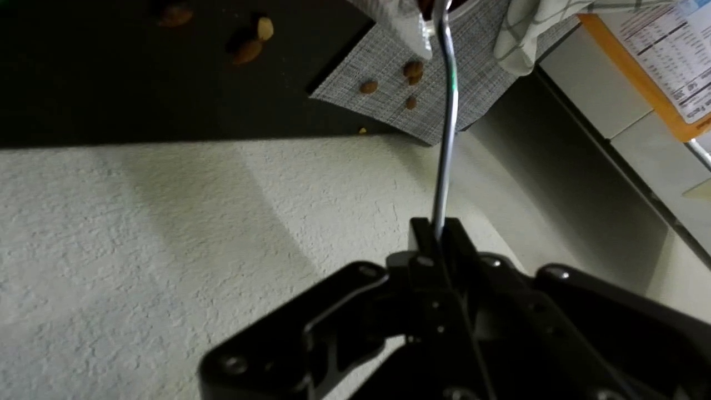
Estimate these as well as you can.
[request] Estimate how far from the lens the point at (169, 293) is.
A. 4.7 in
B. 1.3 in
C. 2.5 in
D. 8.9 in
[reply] D
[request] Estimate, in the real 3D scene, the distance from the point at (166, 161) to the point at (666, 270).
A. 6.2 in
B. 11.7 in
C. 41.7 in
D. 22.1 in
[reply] C
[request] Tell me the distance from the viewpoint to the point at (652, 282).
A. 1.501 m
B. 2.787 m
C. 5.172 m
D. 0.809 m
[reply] D
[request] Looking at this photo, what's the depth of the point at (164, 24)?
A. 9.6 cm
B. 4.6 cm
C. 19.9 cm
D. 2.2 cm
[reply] C
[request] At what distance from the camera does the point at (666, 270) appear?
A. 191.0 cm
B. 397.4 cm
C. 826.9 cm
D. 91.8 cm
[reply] D
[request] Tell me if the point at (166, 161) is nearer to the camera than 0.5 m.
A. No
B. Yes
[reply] B
